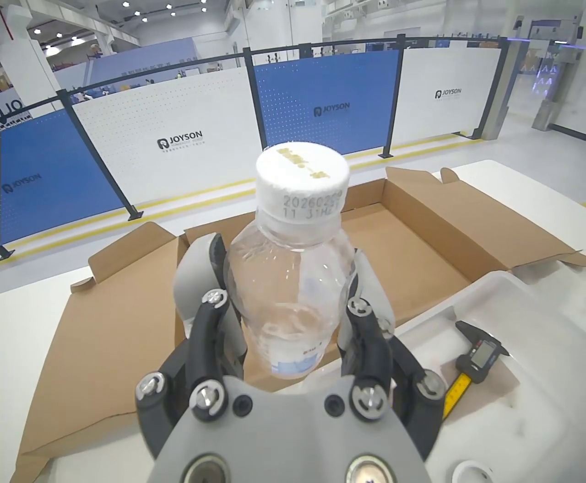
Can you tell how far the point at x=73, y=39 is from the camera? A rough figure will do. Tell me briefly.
I'd estimate 7 ft.
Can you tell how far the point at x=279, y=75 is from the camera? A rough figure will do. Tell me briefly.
I'd estimate 6 ft.
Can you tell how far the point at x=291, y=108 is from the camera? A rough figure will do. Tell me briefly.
I'd estimate 7 ft.
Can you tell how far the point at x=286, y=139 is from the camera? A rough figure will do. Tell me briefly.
I'd estimate 7 ft.
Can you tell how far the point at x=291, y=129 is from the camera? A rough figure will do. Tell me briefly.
I'd estimate 7 ft.
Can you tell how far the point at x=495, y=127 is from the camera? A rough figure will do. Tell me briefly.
I'd estimate 8 ft.
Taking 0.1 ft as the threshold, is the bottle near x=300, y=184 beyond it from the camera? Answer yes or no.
Yes.
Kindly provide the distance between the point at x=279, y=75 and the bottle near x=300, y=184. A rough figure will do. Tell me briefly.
About 8 ft.
